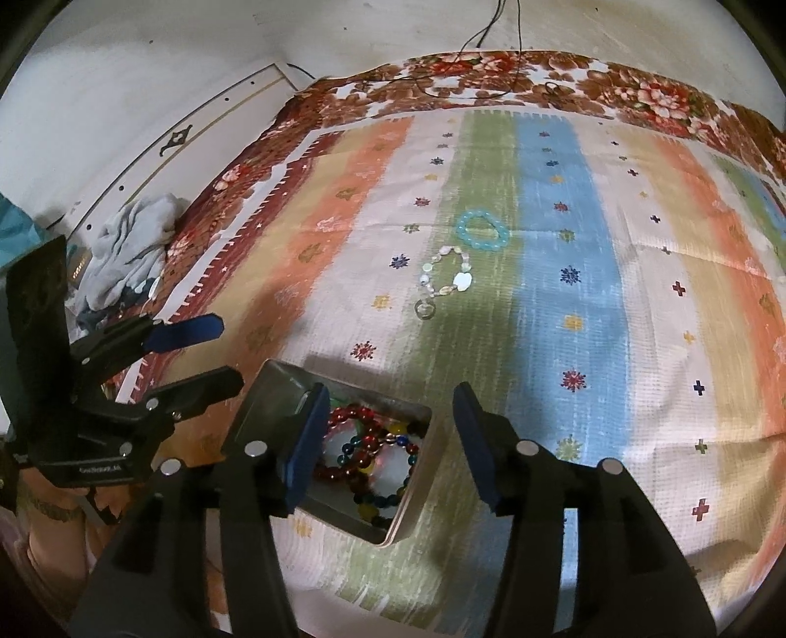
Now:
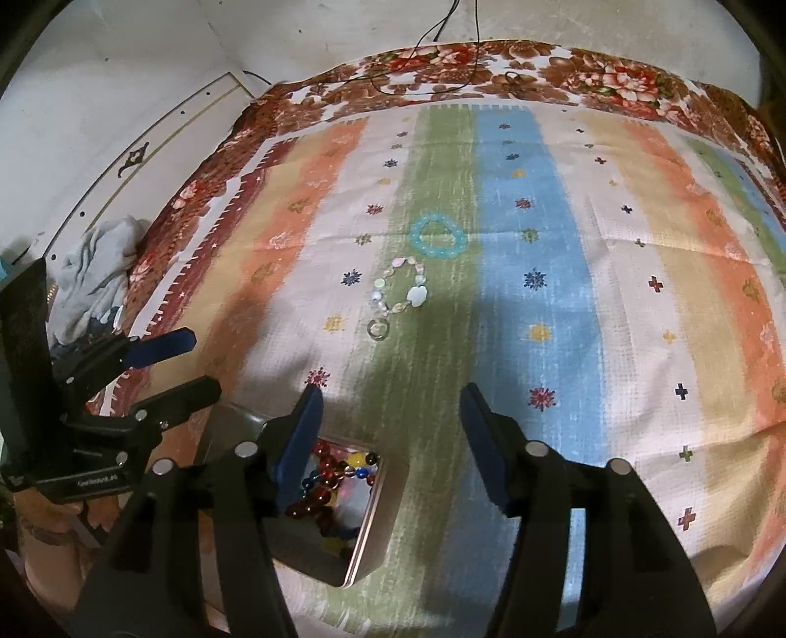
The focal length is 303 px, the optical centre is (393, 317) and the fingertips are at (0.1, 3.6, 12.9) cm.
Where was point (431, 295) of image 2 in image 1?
[475, 282]
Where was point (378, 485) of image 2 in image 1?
[421, 451]
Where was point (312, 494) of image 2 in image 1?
[352, 459]
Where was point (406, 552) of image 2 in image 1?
[437, 522]
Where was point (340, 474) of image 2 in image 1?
[381, 440]
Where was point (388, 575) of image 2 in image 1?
[417, 545]
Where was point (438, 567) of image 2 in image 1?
[469, 536]
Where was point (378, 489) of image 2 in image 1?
[420, 455]
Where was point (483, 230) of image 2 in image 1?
[524, 228]
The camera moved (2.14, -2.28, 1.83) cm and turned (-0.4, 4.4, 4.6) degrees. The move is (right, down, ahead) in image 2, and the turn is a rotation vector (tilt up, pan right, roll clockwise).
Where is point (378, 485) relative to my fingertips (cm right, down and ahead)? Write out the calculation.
Match in image 1: (421, 451)
Lens distortion: too large to triangulate
Depth ≈ 14.8 cm
Right of the camera ≈ -0.8 cm
Down from the camera ≈ 9.2 cm
From the fingertips = (right, down, depth) - fingertips = (-0.8, 9.2, 14.8) - (0.1, 3.6, 12.9) = (-0.9, 5.6, 1.9) cm
Would closing now pinch that exact spot? no
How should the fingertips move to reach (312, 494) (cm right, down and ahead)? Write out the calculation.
Match in image 1: (352, 459)
Lens distortion: too large to triangulate
Depth ≈ 19.5 cm
Right of the camera ≈ -6.1 cm
Down from the camera ≈ 13.4 cm
From the fingertips = (right, down, depth) - fingertips = (-6.1, 13.4, 19.5) - (0.1, 3.6, 12.9) = (-6.2, 9.8, 6.6) cm
Would closing now pinch that exact spot? no
